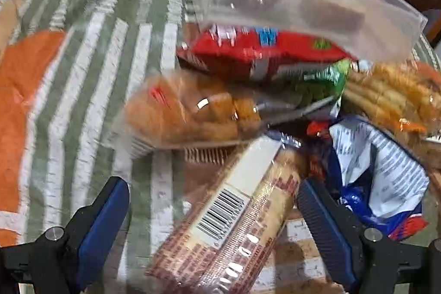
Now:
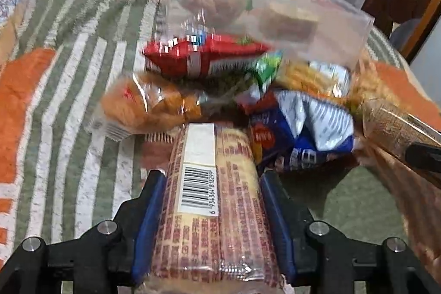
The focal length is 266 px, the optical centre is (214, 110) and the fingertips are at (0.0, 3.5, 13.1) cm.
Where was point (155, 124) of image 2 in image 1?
[196, 137]
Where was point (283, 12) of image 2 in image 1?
[330, 0]
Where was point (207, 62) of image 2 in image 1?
[276, 66]
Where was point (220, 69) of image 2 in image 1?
[288, 74]
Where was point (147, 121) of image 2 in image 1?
[184, 132]
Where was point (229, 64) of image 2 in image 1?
[300, 70]
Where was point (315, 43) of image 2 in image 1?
[361, 37]
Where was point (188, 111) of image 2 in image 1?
[242, 117]
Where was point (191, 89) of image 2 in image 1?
[246, 90]
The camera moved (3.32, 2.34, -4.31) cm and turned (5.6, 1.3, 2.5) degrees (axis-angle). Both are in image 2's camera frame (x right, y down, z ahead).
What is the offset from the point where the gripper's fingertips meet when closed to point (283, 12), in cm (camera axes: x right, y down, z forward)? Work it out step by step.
In image 1: (330, 0)
Lens distortion: too large to triangulate
Depth ≈ 25.6 cm
Right of the camera ≈ 7.1 cm
Down from the camera ≈ -10.1 cm
Offset = (right, down, depth) - fingertips = (7.1, -10.1, 25.6) - (0.0, 3.5, 13.1) = (7.1, -13.6, 12.5) cm
If I closed now, would that point be between the fingertips? no
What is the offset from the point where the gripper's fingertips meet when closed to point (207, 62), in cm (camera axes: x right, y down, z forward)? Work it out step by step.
In image 1: (276, 66)
Lens distortion: small
Corrected for the turn = (276, 66) rotated by (-5.6, -1.3, -2.5) degrees = (268, 90)
Disparity in x = 268 - 207 = 61 px
Pixels from centre = 268 - 214 = 54 px
Depth = (focal length · move right - pixels from centre · move ahead) / disparity = (266 · 3.32 - 54 · (-4.31)) / 61 = (883.12 - (-232.74)) / 61 = 1115.86 / 61 = 18.3 cm
Right of the camera = (x - centre x) · depth / focal length = (207 - 214) · 18.3 / 266 = -0.5 cm
Down from the camera = (y - centre y) · depth / focal length = (62 - 110) · 18.3 / 266 = -3.3 cm
Offset = (right, down, depth) - fingertips = (-0.5, -3.3, 18.3) - (0.0, 3.5, 13.1) = (-0.5, -6.8, 5.2) cm
If I closed now, would that point be between the fingertips? no
